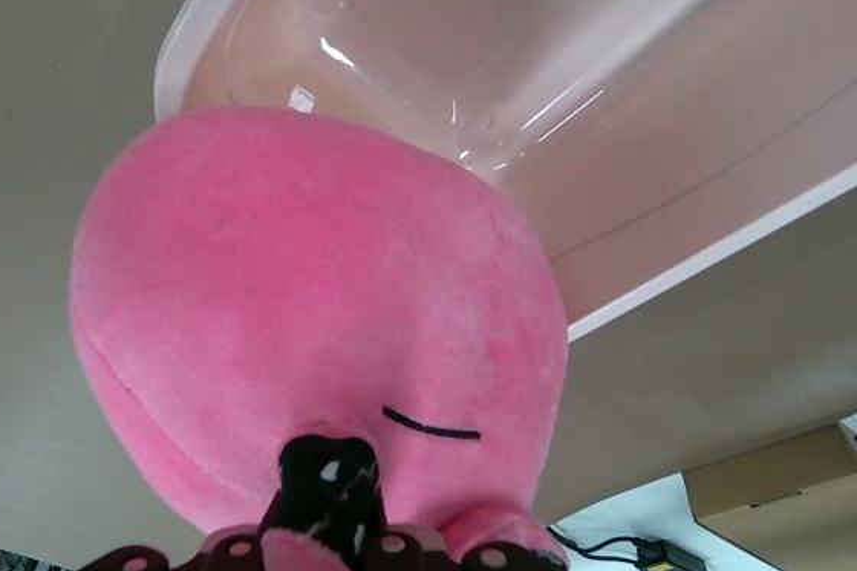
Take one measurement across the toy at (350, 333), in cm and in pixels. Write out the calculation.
Real size ≈ 15.8 cm
Edges: (74, 327), (565, 338)
Size in the image = √((565 - 74)² + (338 - 327)²) = 491 px
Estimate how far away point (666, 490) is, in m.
0.716
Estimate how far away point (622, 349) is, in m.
0.524
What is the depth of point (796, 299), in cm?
46.6
